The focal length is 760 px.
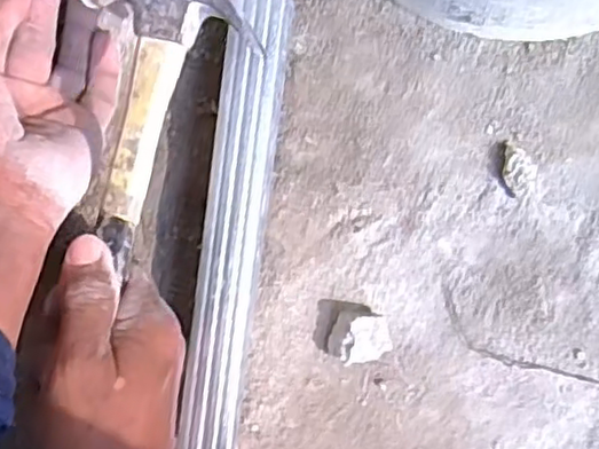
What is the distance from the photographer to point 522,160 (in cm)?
42.7

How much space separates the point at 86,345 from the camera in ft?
1.088

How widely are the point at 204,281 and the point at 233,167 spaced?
62 millimetres

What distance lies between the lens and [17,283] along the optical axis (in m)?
0.329

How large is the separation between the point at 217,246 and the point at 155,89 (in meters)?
0.089

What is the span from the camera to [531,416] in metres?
0.428

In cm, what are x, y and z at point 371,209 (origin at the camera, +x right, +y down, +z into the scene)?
(4.1, -0.9, 43.4)

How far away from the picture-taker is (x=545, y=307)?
0.429 m

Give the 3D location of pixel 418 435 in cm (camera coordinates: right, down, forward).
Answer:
(6.7, 11.9, 42.8)

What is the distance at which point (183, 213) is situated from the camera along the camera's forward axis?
43.8cm

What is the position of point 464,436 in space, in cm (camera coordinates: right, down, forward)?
(9.3, 12.0, 42.7)

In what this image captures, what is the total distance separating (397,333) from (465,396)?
0.168 feet

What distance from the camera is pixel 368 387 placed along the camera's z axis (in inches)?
16.97

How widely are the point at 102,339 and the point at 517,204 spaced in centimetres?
24.1

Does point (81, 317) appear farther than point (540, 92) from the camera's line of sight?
No

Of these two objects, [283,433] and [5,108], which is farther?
[283,433]

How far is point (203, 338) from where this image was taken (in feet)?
1.313

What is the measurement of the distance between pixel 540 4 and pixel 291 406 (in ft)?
0.827

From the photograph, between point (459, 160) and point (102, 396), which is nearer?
point (102, 396)

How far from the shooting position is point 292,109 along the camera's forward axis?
1.437 feet

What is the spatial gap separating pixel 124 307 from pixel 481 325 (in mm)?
200
